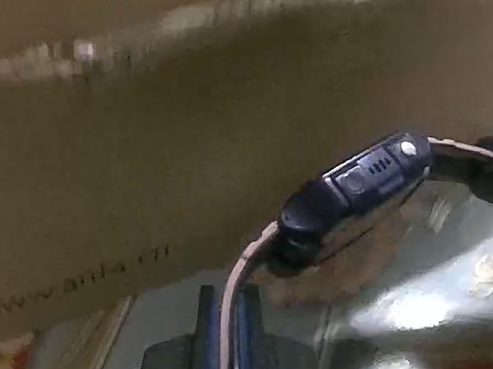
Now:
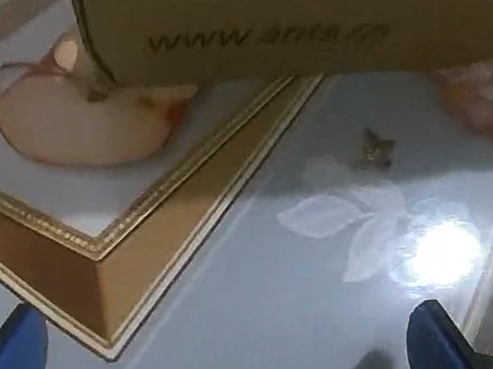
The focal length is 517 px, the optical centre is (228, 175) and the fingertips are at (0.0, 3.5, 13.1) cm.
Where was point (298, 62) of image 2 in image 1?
[105, 294]
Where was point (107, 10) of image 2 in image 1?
out of view
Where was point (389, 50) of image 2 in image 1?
[181, 260]
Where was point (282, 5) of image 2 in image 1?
[69, 261]
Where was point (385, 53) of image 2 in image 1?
[179, 263]
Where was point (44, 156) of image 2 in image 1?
out of view
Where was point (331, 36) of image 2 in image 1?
[120, 270]
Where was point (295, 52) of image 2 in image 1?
[98, 288]
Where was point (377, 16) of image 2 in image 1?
[151, 243]
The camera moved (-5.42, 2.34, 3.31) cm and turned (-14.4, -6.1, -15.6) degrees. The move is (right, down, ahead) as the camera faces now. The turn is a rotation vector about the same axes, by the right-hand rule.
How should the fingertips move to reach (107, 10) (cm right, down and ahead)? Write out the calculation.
Match in image 1: out of view, so can't triangulate
Depth by eye: about 13.8 cm
Right of the camera: about -3.4 cm
Down from the camera: about -4.7 cm
Offset = (right, down, depth) - fingertips = (-3.4, -4.7, 13.8) - (0.0, 3.5, 13.1) = (-3.4, -8.2, 0.7) cm
Would closing now pinch that exact spot? no
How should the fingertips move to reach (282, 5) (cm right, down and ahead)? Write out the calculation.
Match in image 1: (69, 261)
Lens distortion: too large to triangulate
Depth by eye: about 14.4 cm
Right of the camera: about 1.6 cm
Down from the camera: about -4.9 cm
Offset = (right, down, depth) - fingertips = (1.6, -4.9, 14.4) - (0.0, 3.5, 13.1) = (1.6, -8.4, 1.3) cm
Would closing now pinch that exact spot? no
